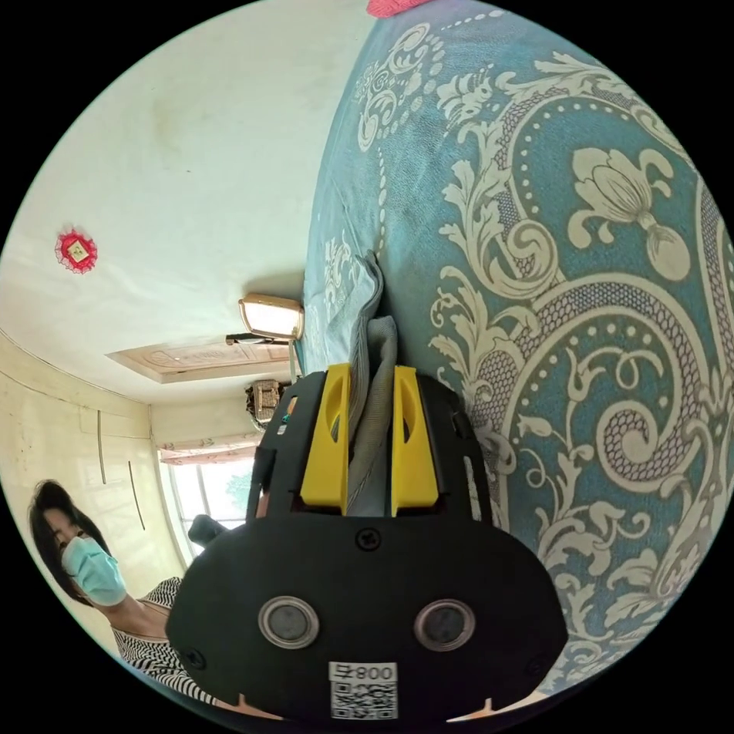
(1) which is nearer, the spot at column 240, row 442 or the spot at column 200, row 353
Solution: The spot at column 200, row 353
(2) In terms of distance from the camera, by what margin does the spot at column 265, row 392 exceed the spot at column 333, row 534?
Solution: About 2.76m
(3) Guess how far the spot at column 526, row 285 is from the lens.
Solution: About 0.09m
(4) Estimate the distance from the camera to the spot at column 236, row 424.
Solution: About 3.26m
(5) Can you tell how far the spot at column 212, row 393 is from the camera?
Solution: About 2.90m
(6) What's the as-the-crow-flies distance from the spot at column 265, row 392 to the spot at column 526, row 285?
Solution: About 3.13m
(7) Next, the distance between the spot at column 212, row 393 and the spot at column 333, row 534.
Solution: About 3.78m
